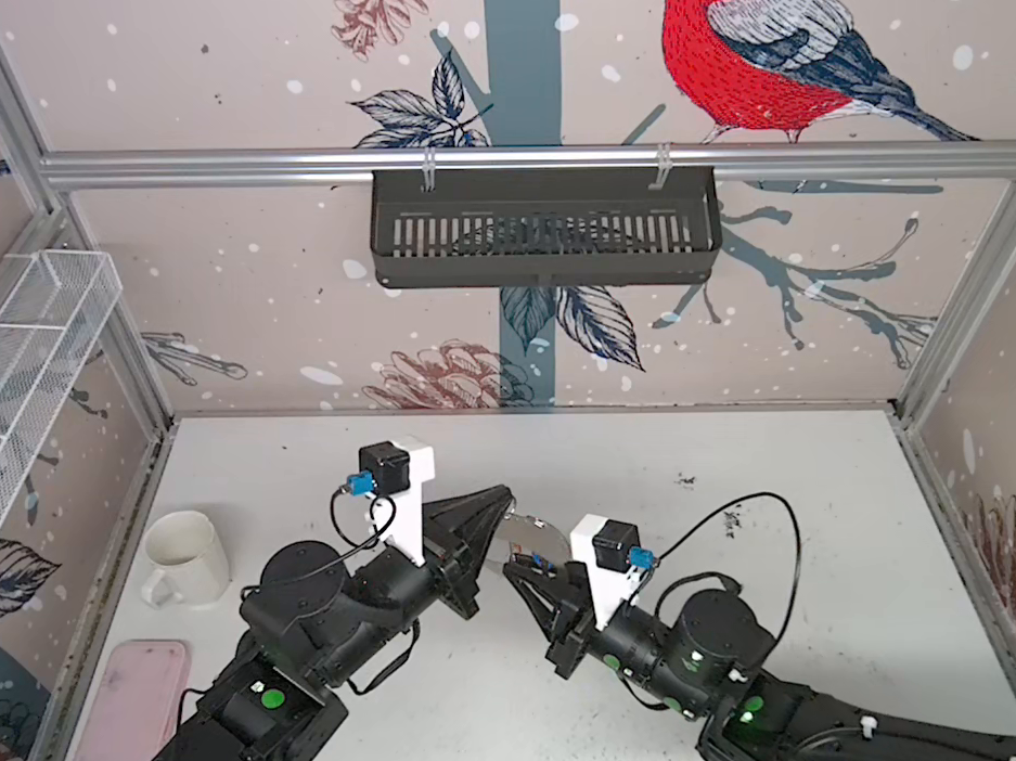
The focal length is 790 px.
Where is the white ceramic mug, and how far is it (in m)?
(183, 550), 1.012 m
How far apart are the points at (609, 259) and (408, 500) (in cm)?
64.5
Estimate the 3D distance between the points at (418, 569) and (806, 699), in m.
0.315
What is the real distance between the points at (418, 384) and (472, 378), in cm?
8.8
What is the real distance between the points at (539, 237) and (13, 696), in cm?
87.4
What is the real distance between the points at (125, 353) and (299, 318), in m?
0.269
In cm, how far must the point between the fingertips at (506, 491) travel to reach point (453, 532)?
7.6
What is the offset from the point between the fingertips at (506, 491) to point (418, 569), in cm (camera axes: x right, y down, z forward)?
-6.9, 5.8, -6.1
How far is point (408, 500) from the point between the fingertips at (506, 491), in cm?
11.4
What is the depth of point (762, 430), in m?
1.319
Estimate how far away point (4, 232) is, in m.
0.956
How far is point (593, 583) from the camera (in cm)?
63.2
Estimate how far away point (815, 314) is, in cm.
116.3
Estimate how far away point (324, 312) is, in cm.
115.6
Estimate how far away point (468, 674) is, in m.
0.958
